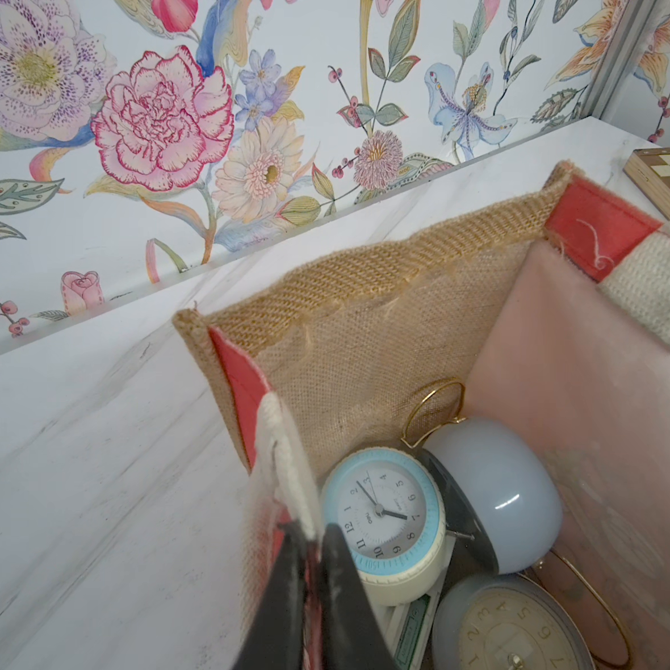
Is the blue-rimmed clock at 389,514 on the left or right of the gripper as seen in the photo?
Right.
From this vantage point, how far off is the blue-rimmed clock at 389,514?
24.3 cm.
